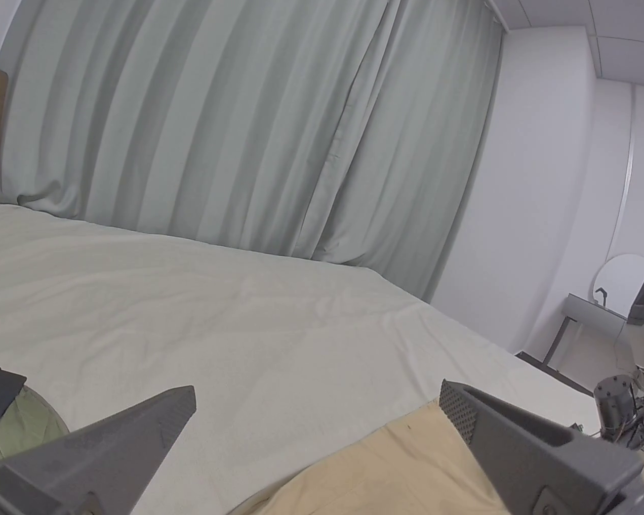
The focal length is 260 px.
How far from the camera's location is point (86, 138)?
2.309 ft

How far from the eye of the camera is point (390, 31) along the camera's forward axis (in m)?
1.15

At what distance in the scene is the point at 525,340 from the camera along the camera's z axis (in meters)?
1.84

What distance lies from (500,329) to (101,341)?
2317 millimetres

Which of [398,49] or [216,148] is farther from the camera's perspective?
[398,49]

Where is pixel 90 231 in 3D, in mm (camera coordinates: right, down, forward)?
(-784, -88, 703)

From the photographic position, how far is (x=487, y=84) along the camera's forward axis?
174.2 cm

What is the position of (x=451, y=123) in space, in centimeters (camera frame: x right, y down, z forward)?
(93.9, -96.0, 166.3)

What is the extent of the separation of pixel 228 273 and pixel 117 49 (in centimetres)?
93.8

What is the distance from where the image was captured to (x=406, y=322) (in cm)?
93.6

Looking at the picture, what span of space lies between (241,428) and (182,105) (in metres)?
1.06

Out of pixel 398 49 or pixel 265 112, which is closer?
pixel 265 112

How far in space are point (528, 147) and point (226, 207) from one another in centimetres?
221.7

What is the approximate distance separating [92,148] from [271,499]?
1.15 metres

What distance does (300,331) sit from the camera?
626 mm

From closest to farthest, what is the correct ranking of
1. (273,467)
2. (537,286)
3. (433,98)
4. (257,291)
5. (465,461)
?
(273,467) < (465,461) < (257,291) < (433,98) < (537,286)

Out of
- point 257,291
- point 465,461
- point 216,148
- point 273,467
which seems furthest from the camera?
point 216,148

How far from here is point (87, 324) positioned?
343 millimetres

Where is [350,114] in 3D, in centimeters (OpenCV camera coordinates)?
(14.5, -72.0, 122.2)

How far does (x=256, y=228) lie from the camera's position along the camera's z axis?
1250 mm

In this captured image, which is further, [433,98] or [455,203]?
[455,203]

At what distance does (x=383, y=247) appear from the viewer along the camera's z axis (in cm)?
173.3

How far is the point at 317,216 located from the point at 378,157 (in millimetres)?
502
